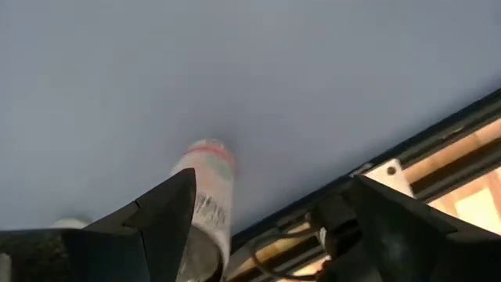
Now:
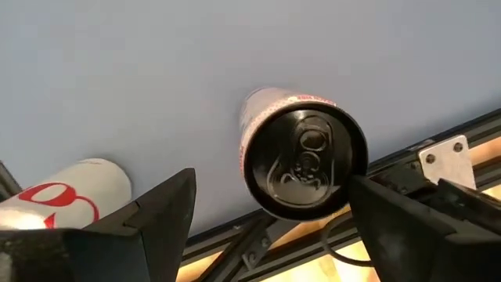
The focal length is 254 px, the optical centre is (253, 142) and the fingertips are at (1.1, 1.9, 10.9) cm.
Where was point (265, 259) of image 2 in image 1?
out of view
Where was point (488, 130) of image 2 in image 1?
[412, 154]
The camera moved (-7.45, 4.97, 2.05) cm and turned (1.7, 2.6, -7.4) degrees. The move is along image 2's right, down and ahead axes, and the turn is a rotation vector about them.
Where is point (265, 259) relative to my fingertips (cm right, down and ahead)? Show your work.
Same point in image 1: out of view, so can't triangulate
Depth by eye ~ 25.9 cm
Right of the camera = (x - centre x) * depth / focal length = (265 - 253) * 25.9 / 254 = 1.2 cm
Down from the camera = (y - centre y) * depth / focal length = (259 - 142) * 25.9 / 254 = 11.9 cm
From the fingertips = (right, down, depth) - fingertips = (1.2, 11.9, 25.9) - (1.1, 1.9, 10.9) = (0.1, 10.0, 15.0) cm
Between the fingers? no
